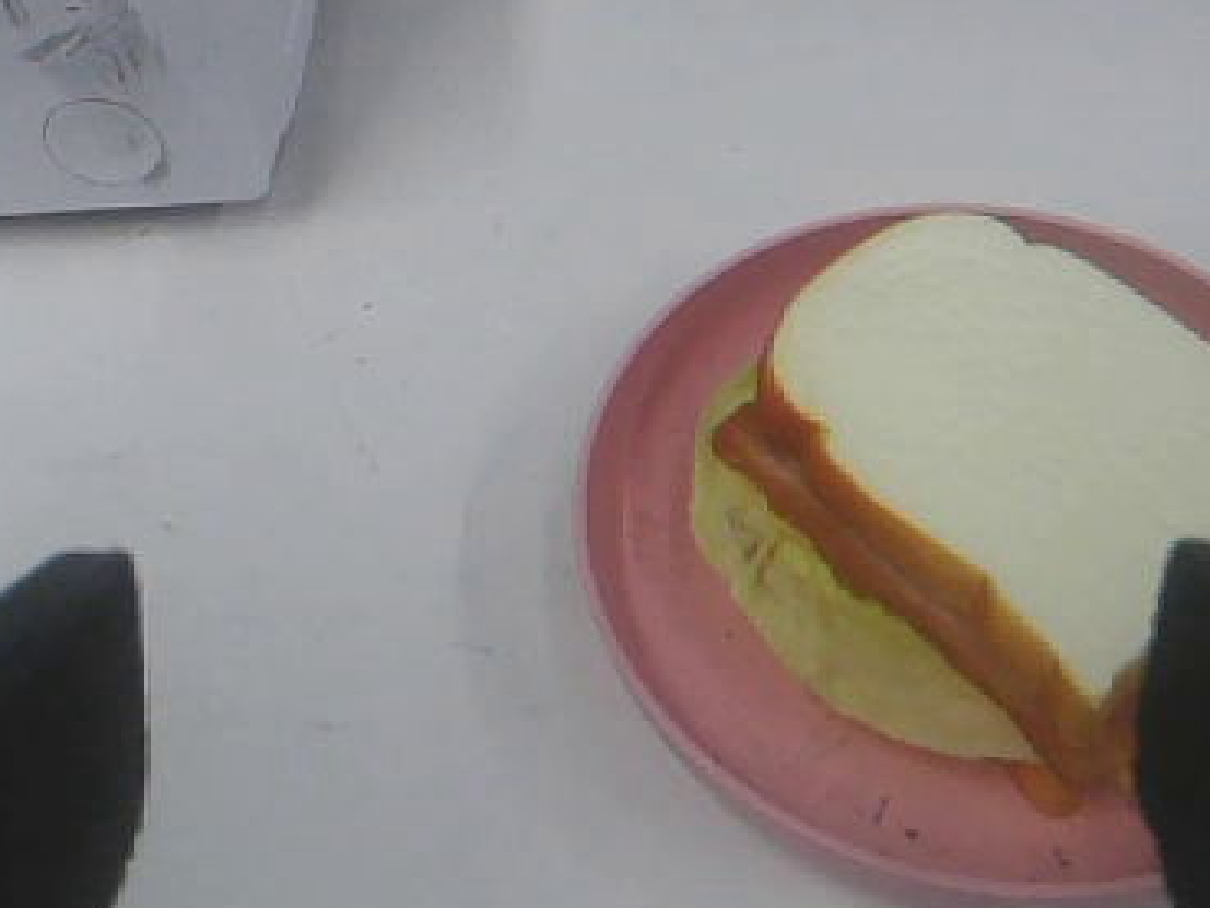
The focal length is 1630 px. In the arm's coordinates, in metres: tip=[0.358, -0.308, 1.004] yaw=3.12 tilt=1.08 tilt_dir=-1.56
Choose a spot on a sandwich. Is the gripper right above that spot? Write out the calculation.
Sandwich: pixel (1037, 460)
Spot straight below the gripper: below the picture
Offset right in the picture ≈ 0.088 m
Offset up in the picture ≈ 0.166 m
Picture right, in the arm's axes = (cos(yaw), sin(yaw)) = (cos(3.12), sin(3.12)) = (-1.000, 0.022)
Picture up, in the arm's axes = (-sin(yaw), cos(yaw)) = (-0.022, -1.000)
Move = offset right * picture right + offset up * picture up = 0.088 * (-1.000, 0.022) + 0.166 * (-0.022, -1.000) = (-0.092, -0.164) m
Target = tip + move = (0.358, -0.308) + (-0.092, -0.164) = (0.266, -0.472) m
Length of the move = sqrt((-0.092)^2 + (-0.164)^2) = 0.188 m
Lined up (within 0.02 m)? 0.188 >= 0.02, so no
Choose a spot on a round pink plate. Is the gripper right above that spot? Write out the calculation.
Round pink plate: pixel (660, 565)
Spot straight below the gripper: below the picture
Offset right in the picture ≈ -0.006 m
Offset up in the picture ≈ 0.164 m
Picture right, in the arm's axes = (cos(yaw), sin(yaw)) = (cos(3.12), sin(3.12)) = (-1.000, 0.022)
Picture up, in the arm's axes = (-sin(yaw), cos(yaw)) = (-0.022, -1.000)
Move = offset right * picture right + offset up * picture up = -0.006 * (-1.000, 0.022) + 0.164 * (-0.022, -1.000) = (0.002, -0.164) m
Target = tip + move = (0.358, -0.308) + (0.002, -0.164) = (0.360, -0.472) m
Length of the move = sqrt(0.002^2 + (-0.164)^2) = 0.164 m
Lined up (within 0.02 m)? 0.164 >= 0.02, so no
